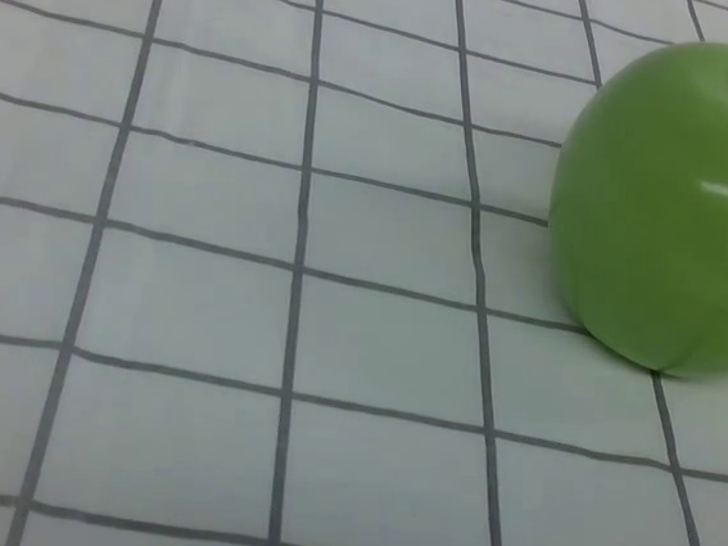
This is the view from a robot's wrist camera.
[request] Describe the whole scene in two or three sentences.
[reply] A shiny, rounded green object that looks like a fruit sits at the right side of the view, partly cut off by the edge. It rests on a white surface patterned with dark grey grid lines. The rest of the surface in view is clear.
[request] Give me the range from the camera to the apple seen at (719, 210).
[reply] Estimated at 25.3 centimeters.
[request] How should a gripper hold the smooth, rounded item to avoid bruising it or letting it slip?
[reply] Gently but securely, around its sides
[request] Please verify whether the lens is less than 10 centimeters from point (12, 213). Write 1 for yes and 0 for no.
[reply] 0
[request] What's the depth to point (397, 544)?
[reply] It's 23.4 centimeters away.
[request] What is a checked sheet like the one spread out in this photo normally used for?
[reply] Covering and protecting a table
[request] Which is nearer in depth, point (252, 428) or point (288, 140)?
[reply] Looks like point (252, 428).
